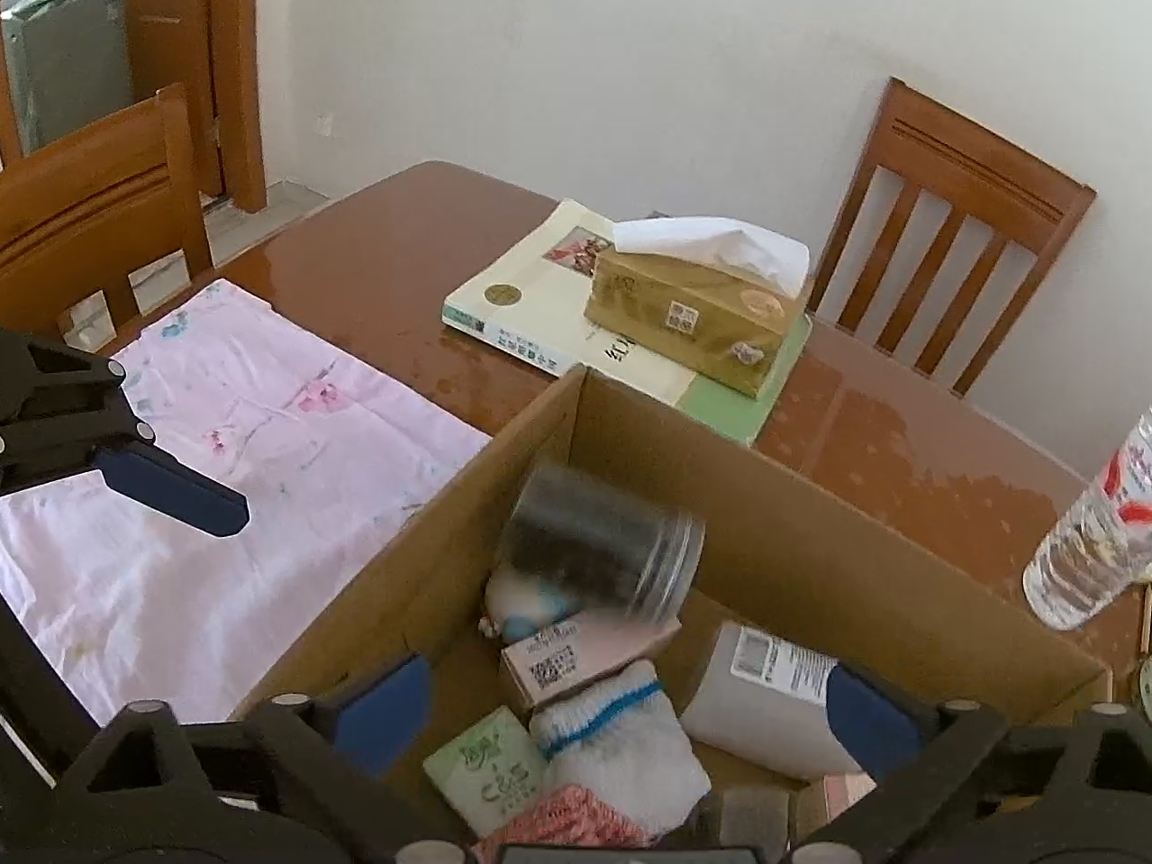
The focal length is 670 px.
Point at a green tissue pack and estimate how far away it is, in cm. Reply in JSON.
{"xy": [485, 770], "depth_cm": 25.8}
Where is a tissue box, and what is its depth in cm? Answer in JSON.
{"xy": [698, 315], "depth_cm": 40.9}
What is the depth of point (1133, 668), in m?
0.39
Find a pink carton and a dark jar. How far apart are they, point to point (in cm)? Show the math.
Pink carton: at (580, 649), depth: about 28.3 cm
Dark jar: at (603, 541), depth: about 26.0 cm
Offset in the image plane: about 4.9 cm
Depth offset = 28.3 - 26.0 = 2.3 cm
Total distance = sqrt(offset in the image plane^2 + depth offset^2) = sqrt(4.9^2 + 2.3^2) = 5.4 cm
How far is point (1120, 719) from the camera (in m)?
0.07
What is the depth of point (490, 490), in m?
0.27
